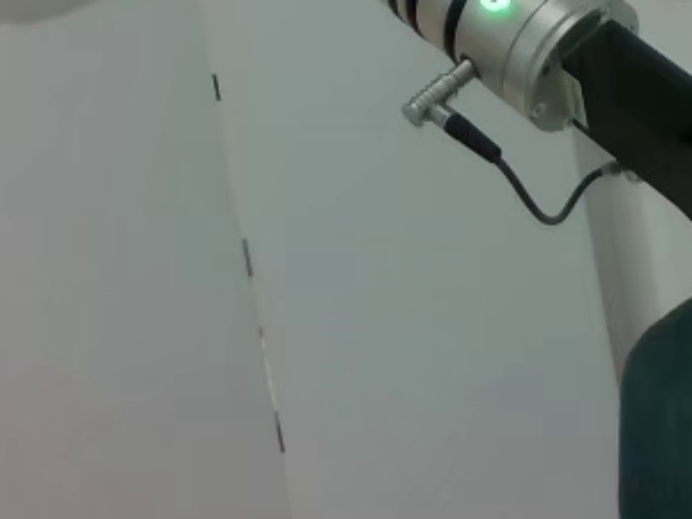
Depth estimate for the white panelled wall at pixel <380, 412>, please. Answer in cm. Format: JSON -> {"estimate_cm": 131.2}
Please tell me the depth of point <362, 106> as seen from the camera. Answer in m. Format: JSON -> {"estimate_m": 1.328}
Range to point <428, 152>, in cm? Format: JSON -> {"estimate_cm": 131.8}
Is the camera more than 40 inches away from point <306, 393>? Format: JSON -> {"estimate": true}
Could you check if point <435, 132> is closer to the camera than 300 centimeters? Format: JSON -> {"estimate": true}
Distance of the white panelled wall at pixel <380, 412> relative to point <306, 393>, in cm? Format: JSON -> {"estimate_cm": 7.1}
